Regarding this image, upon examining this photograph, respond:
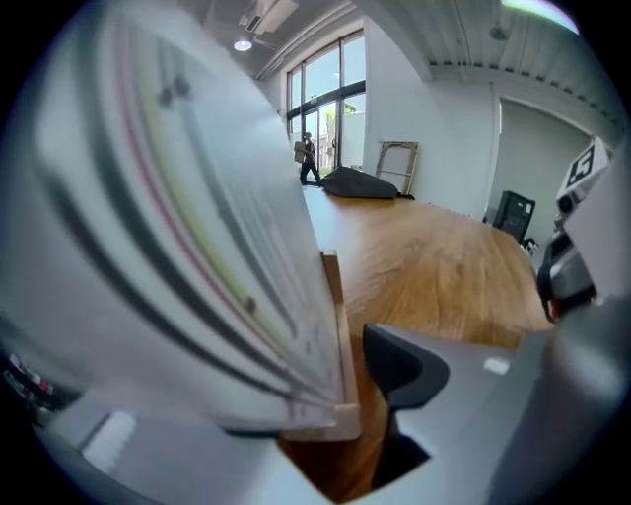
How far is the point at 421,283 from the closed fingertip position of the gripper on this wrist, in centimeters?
13.3

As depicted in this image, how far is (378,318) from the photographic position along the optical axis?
0.129m

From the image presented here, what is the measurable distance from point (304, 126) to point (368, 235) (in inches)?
211.99

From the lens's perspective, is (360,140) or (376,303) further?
(360,140)

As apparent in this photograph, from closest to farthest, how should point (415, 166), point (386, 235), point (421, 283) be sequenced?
point (421, 283) < point (386, 235) < point (415, 166)

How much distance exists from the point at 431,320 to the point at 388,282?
0.210ft

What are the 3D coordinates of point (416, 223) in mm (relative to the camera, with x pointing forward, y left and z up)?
(365, -269, 81)

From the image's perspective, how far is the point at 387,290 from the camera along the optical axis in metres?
0.159

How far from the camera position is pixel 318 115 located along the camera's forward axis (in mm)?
3378

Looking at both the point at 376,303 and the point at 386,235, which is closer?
the point at 376,303

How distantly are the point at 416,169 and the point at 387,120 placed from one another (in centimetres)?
109.2

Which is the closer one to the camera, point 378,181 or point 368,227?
point 368,227

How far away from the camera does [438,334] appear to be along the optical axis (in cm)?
11.0

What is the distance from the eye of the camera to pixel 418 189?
222.1 cm

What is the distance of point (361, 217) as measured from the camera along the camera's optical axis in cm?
38.5

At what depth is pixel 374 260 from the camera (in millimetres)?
209

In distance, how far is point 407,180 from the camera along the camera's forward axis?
7.218 feet

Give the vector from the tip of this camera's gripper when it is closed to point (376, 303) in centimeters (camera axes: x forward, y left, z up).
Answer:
(3.3, -5.1, 0.1)

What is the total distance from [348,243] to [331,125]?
4.519 m

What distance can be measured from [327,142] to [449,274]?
457.8cm

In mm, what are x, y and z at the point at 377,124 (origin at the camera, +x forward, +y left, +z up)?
(2263, -1130, 2500)

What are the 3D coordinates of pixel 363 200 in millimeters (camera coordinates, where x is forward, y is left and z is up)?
(586, -183, 216)

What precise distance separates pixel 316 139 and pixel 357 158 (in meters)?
1.617

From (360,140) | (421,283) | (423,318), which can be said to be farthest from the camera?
(360,140)

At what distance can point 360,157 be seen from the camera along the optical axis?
3.031 meters
